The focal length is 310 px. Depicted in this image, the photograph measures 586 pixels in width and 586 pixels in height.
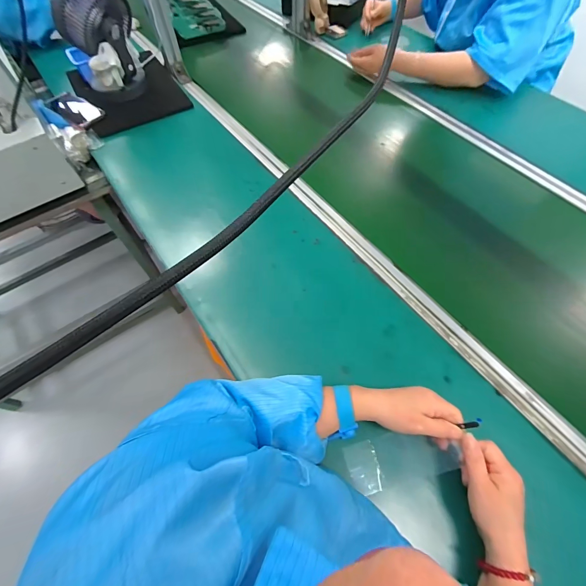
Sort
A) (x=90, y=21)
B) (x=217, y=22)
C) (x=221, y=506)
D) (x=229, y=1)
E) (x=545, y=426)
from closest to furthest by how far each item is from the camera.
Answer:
(x=221, y=506)
(x=545, y=426)
(x=90, y=21)
(x=217, y=22)
(x=229, y=1)

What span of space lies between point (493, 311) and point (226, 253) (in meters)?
0.554

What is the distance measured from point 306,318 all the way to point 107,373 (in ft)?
3.414

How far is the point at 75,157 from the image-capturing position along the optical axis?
2.480 ft

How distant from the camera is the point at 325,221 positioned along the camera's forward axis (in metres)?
0.614

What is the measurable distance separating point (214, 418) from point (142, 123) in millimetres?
863

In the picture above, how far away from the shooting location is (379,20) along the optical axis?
101.7cm

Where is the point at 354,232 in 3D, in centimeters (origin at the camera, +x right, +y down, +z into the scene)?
(12.1, -11.9, 60.3)

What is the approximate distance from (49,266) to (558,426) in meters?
1.853

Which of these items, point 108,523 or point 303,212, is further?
point 303,212

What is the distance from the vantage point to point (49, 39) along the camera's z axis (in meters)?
1.058

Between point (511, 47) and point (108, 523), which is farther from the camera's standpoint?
point (511, 47)

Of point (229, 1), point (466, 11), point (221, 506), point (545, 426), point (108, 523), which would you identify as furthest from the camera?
point (229, 1)

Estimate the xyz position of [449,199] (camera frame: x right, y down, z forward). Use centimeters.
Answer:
(32.0, -19.2, 63.2)

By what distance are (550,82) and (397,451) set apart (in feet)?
3.808

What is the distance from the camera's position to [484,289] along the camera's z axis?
631 millimetres

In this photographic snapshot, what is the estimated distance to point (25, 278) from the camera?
133.9 centimetres

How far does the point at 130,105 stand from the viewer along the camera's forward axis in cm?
80.9

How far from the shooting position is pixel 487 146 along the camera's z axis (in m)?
0.735

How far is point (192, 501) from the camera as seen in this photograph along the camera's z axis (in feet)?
0.560

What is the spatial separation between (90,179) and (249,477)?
2.701ft

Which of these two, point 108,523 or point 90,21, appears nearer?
point 108,523

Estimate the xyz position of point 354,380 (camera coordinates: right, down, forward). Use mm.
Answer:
(96, 136, 479)
